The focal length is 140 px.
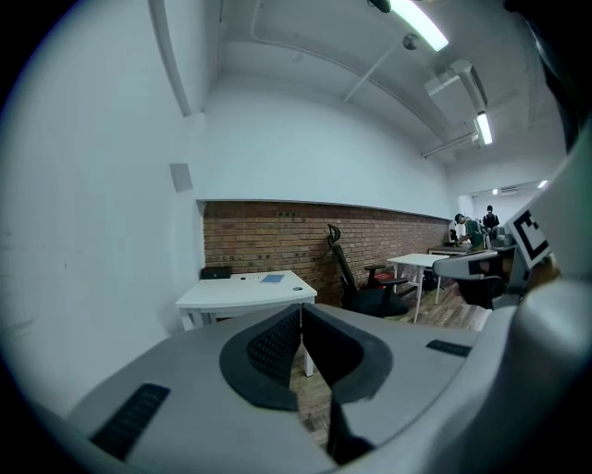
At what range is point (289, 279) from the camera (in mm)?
1088

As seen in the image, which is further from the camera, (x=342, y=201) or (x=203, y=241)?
(x=342, y=201)

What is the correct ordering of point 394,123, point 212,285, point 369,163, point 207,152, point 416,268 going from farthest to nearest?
point 394,123 → point 369,163 → point 416,268 → point 207,152 → point 212,285

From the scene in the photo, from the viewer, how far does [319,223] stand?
4.982ft

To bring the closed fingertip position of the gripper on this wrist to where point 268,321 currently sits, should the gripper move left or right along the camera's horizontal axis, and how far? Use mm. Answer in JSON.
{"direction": "left", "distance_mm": 25}

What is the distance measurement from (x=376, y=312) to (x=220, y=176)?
5.828 ft

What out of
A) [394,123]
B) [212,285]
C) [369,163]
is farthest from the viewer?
[394,123]

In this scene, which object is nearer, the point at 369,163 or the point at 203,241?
the point at 203,241

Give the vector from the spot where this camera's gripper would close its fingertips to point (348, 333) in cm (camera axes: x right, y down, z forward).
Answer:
(1.7, -0.4, -5.1)

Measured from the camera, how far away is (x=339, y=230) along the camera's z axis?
1.379m

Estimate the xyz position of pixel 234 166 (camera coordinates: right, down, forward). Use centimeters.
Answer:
(-55.5, -60.6, 109.2)

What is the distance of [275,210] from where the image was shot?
1.368m

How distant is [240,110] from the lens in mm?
1086

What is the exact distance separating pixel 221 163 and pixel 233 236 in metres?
0.667

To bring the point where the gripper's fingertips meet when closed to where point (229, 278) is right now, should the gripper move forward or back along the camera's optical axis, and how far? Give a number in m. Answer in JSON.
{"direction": "forward", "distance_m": 0.962}

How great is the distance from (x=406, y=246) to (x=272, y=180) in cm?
235.5

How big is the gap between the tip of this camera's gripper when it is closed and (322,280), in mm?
1486

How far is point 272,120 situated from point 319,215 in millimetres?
1134

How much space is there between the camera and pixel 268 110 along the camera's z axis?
3.883 ft

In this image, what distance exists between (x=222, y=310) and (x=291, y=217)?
40.68 inches

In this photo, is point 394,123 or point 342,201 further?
point 394,123

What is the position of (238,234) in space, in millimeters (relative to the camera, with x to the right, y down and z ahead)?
(-557, -6, 1246)

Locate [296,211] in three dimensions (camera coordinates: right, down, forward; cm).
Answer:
(-1.5, -24.8, 143.9)

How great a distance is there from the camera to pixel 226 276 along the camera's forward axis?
3.486 feet

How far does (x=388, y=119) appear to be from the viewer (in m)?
1.903

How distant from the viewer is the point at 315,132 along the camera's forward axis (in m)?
1.361

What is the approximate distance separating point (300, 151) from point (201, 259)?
1389 mm
